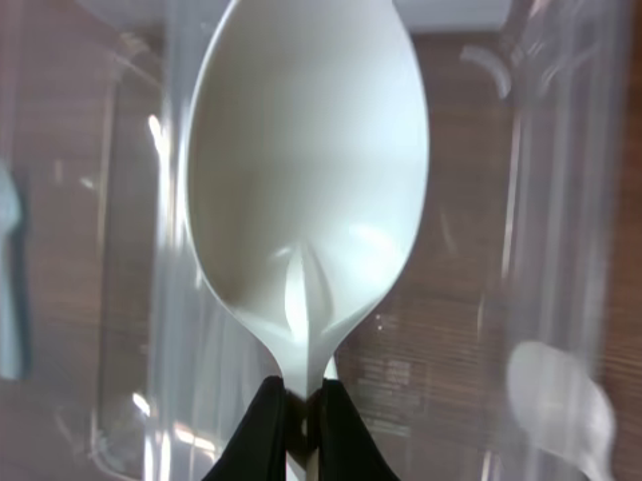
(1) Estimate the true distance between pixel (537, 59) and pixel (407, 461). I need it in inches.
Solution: 8.4 inches
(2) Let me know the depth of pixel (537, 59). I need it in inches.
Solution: 8.4 inches
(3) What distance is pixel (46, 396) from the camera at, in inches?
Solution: 11.6 inches
